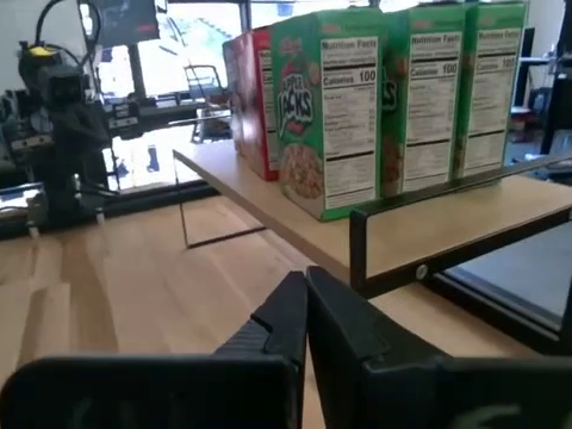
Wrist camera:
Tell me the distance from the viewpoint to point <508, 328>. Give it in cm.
Around 37 cm.
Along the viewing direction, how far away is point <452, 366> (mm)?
Close to 36 mm.
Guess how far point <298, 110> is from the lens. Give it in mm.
That's 240 mm.
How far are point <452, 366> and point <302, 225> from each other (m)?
Close to 0.21 m.
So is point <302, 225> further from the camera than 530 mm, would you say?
nope
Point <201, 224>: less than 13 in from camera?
nope
